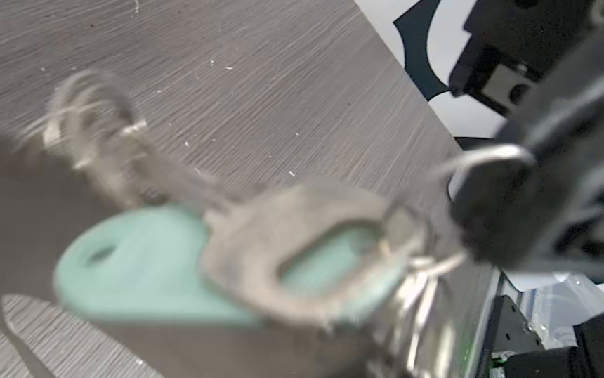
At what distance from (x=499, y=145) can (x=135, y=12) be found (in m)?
0.34

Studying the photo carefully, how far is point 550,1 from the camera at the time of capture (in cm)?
13.5

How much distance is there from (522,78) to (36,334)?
0.21 meters

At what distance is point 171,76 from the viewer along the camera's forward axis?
0.34m

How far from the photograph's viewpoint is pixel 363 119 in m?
0.51

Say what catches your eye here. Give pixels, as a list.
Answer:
- key [286, 246]

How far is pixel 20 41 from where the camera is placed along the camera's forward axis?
0.26m

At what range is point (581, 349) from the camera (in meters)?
0.43

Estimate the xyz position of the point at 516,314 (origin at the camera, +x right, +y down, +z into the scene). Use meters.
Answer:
(0.201, 0.117, 0.541)

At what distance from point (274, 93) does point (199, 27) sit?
0.08 m

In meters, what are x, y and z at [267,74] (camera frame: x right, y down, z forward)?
(-0.034, -0.095, 0.427)

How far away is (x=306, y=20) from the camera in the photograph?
0.51 meters

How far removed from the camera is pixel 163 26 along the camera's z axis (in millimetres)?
356

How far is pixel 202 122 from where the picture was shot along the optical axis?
344mm
